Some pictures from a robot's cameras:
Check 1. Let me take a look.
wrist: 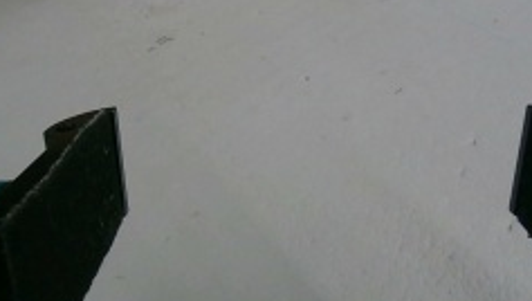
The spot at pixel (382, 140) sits 210 millimetres from the camera.
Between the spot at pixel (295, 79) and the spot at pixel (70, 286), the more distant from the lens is the spot at pixel (295, 79).
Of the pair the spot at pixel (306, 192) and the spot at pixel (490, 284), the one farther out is the spot at pixel (306, 192).
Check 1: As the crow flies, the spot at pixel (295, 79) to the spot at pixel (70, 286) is 174 millimetres.
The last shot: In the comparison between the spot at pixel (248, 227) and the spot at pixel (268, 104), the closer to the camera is the spot at pixel (248, 227).
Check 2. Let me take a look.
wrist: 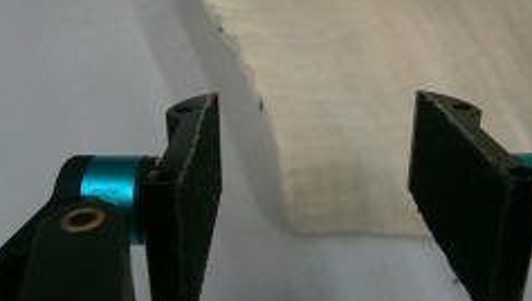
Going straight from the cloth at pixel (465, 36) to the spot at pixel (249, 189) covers 97 millimetres.
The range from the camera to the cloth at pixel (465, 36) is 174 millimetres.
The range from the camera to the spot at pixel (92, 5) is 200 millimetres.
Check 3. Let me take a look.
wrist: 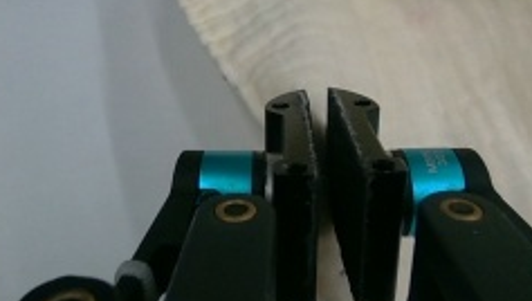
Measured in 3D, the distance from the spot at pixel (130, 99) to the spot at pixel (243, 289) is 135 millimetres.
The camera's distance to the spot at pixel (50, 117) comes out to 175 millimetres.
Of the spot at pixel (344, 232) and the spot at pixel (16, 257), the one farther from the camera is the spot at pixel (16, 257).
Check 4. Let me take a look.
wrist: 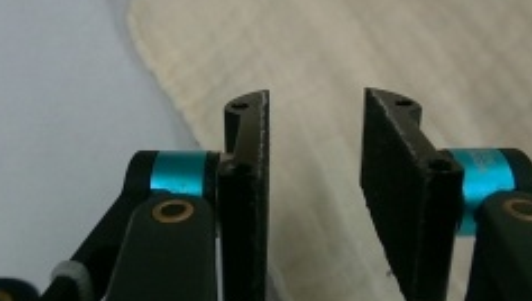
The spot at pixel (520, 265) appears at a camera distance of 59 millimetres.
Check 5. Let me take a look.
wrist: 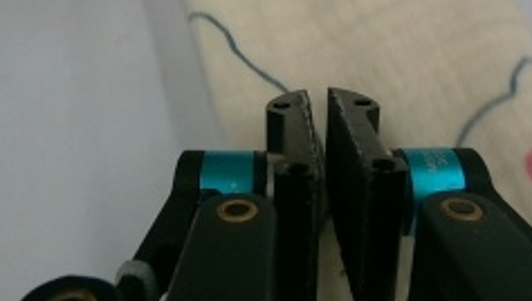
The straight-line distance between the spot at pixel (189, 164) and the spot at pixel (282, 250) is 20 millimetres.
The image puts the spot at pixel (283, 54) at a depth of 117 millimetres.
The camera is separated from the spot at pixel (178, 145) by 137 millimetres.
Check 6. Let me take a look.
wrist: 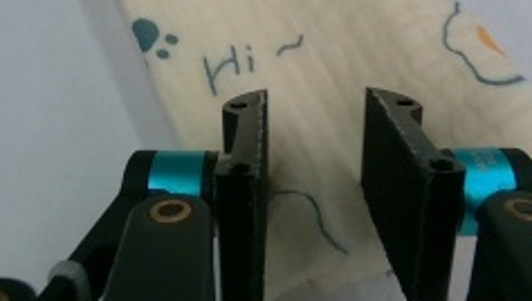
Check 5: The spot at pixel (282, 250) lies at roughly 76 millimetres from the camera.
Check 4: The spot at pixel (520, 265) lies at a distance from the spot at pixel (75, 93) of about 129 millimetres.
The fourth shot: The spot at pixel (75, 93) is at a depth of 148 millimetres.
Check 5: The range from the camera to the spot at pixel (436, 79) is 101 millimetres.
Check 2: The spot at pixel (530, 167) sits 73 millimetres from the camera.
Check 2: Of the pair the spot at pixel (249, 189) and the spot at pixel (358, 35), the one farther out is the spot at pixel (358, 35).
